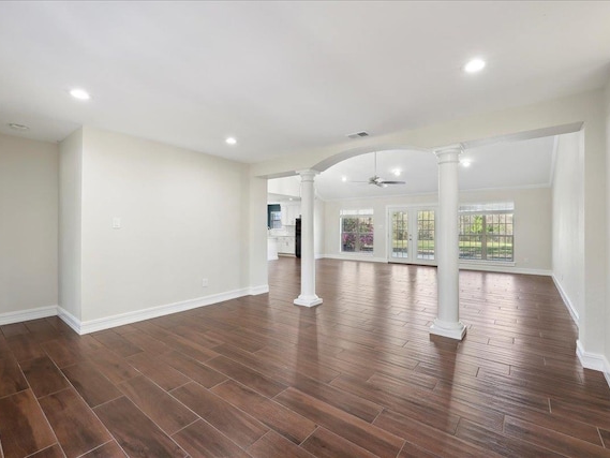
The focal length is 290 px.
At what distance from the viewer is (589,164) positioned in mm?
2454

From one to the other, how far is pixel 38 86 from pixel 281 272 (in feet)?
20.1

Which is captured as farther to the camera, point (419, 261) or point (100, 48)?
point (419, 261)

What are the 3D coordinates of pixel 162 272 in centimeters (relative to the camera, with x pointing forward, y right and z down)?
(422, -202, 63)

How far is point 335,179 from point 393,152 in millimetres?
2749

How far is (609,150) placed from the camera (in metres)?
2.24

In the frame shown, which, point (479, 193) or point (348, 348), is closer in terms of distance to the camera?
point (348, 348)

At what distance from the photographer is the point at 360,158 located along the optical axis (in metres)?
8.01

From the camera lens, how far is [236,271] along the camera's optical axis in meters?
5.21

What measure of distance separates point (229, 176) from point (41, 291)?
305cm

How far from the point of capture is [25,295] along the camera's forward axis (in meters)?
3.97

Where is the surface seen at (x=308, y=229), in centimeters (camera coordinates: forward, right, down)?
(470, 6, 0)

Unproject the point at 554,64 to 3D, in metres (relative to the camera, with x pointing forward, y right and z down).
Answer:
(2.10, 1.85, -1.21)

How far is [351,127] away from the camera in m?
3.43

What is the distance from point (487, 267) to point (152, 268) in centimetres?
853

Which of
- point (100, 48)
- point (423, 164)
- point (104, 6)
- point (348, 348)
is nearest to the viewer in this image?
point (104, 6)

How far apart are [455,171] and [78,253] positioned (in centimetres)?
451

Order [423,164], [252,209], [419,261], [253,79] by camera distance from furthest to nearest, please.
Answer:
[419,261]
[423,164]
[252,209]
[253,79]

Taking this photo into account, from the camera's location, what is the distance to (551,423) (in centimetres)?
180

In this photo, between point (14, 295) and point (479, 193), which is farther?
point (479, 193)

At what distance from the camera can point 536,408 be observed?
1952 millimetres

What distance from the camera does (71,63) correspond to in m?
2.18

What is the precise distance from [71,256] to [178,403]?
2.77 meters
